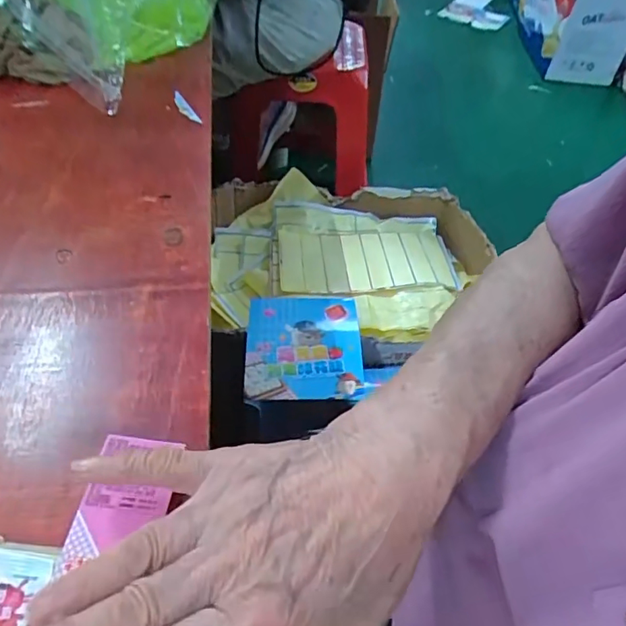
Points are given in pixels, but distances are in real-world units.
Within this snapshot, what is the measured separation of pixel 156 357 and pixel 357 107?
929 millimetres

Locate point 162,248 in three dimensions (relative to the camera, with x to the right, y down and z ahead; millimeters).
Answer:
(-101, -43, 358)

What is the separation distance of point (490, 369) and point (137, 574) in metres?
0.18

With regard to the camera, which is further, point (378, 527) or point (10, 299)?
point (10, 299)

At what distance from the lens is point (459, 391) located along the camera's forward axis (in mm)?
250

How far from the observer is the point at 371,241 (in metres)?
1.08

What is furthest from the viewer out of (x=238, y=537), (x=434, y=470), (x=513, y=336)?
(x=513, y=336)

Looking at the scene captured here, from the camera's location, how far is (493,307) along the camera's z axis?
286 millimetres

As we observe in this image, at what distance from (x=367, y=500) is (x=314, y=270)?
0.84m

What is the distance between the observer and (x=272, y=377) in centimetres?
64.0

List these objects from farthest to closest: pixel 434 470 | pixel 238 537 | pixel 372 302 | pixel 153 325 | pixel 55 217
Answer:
pixel 372 302 → pixel 55 217 → pixel 153 325 → pixel 434 470 → pixel 238 537

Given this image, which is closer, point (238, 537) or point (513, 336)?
point (238, 537)

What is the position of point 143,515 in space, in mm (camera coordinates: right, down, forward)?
(-74, 88, 231)

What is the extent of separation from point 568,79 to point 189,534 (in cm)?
248.7

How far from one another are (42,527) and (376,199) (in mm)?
945

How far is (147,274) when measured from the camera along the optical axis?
342mm

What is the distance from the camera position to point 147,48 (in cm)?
52.4

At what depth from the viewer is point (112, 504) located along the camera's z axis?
0.23 metres

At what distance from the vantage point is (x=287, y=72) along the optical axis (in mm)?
943

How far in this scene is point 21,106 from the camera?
0.46 metres

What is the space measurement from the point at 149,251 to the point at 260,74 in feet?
2.63

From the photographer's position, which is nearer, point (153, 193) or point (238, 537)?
point (238, 537)

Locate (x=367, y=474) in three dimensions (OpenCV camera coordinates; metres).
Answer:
(0.022, 0.065, 0.214)
